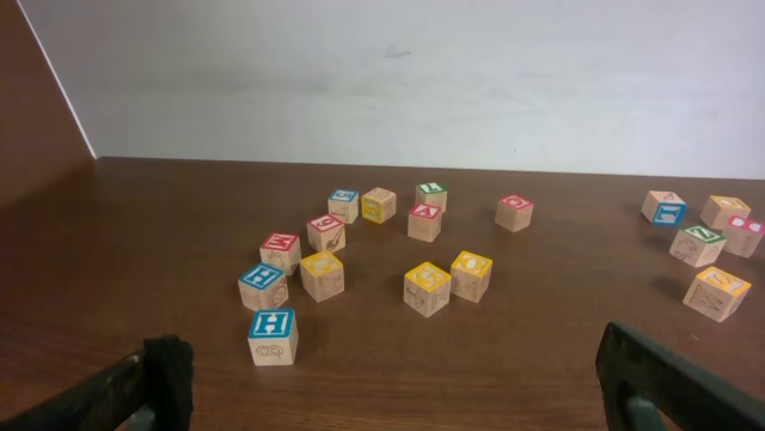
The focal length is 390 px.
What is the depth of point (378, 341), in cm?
31.6
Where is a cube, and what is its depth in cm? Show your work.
Position in the image: (271, 337)
Edges: (273, 309), (273, 364)
Size in the image = 364 − 309 = 55 px
Physical size ≈ 4.1 cm
Depth = focal length × physical size ÷ size in the image = 390 × 4.1 ÷ 55 = 29.1 cm
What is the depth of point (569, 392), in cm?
27.6
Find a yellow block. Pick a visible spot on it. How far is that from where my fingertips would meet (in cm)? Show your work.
Where the fingertips would meet: at (379, 353), depth ≈ 9.5 cm
Yellow block: at (426, 275), depth ≈ 34.3 cm
Ahead = object depth − fingertip depth = 34.3 − 9.5 = 24.8 cm
Right of the fingertips ≈ 3.9 cm
Down from the fingertips ≈ 1.9 cm
Distance = √(ahead² + right² + down²) = √(24.8² + 3.9² + 1.9²) = 25.2 cm
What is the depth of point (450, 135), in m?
0.606
